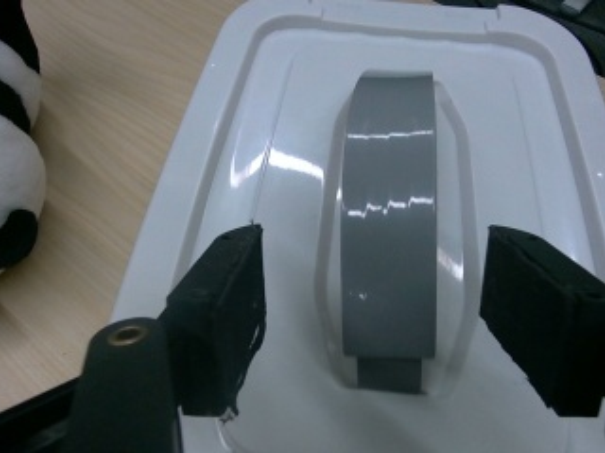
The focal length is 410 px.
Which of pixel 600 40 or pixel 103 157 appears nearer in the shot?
pixel 103 157

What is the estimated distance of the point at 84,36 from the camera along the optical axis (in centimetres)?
40.1

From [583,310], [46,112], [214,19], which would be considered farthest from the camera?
[214,19]

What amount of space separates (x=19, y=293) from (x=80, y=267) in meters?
0.04

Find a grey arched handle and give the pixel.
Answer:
(390, 189)

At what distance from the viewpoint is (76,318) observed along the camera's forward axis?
27.0cm

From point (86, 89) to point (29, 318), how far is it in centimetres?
19.9

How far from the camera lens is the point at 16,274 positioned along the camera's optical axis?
0.938ft

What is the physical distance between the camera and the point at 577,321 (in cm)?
6.3

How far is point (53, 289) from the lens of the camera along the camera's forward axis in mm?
280

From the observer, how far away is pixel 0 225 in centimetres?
24.2

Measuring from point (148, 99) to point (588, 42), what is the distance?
5.073 feet

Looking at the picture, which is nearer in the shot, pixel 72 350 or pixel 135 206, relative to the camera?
pixel 72 350

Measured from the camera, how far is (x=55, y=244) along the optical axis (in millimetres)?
296

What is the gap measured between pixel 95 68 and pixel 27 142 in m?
0.14

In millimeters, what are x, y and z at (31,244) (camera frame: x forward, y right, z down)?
(254, -157, 10)

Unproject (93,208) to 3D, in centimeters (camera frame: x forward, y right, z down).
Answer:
(30.8, -14.8, -1.3)

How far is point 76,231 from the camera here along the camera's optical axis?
30.0 centimetres
